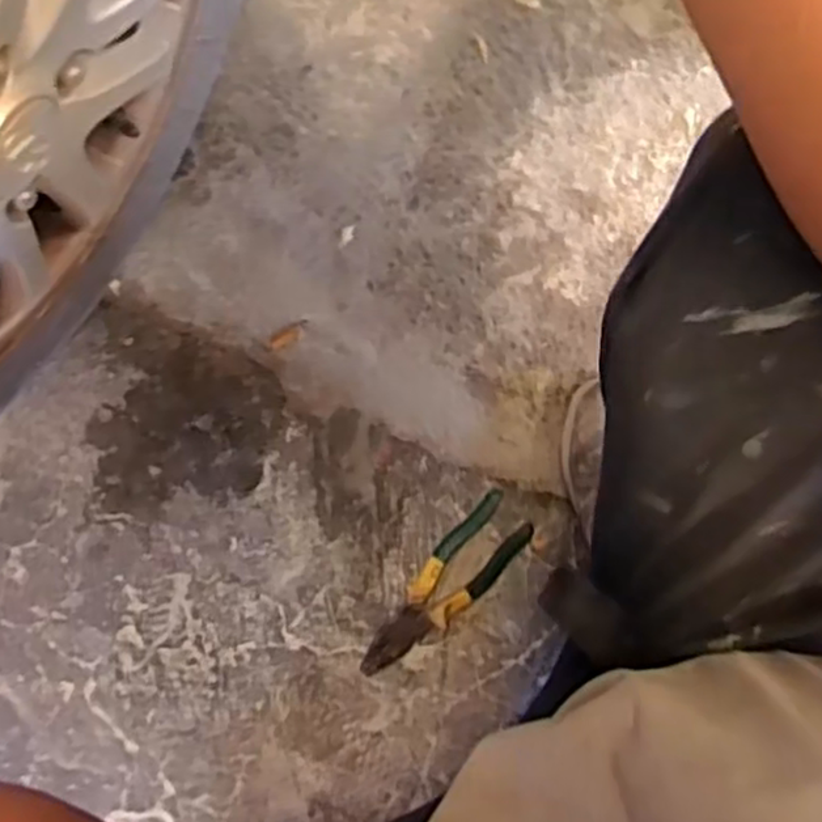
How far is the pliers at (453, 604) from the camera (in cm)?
78.4
